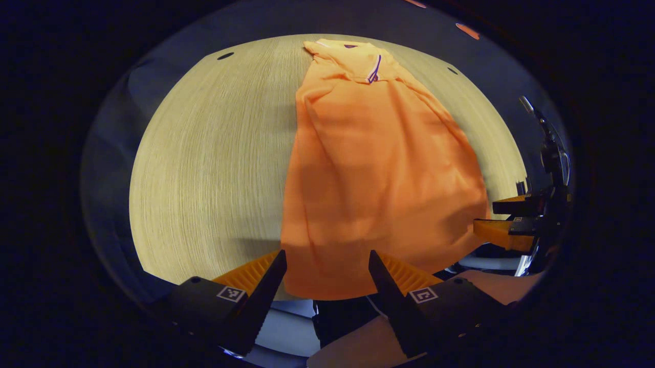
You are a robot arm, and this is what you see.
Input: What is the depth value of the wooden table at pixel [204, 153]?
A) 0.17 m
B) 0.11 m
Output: A
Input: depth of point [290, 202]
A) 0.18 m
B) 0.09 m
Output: A
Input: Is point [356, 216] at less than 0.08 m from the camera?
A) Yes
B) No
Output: B
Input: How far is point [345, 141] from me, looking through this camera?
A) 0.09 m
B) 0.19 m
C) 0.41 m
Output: B
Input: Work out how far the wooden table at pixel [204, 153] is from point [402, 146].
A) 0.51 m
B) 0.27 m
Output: B
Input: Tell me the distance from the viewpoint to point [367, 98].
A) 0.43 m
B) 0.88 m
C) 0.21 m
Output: C
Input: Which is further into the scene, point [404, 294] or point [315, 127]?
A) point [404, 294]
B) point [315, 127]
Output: B
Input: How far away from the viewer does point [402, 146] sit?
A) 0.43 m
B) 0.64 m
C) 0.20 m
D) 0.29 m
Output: C
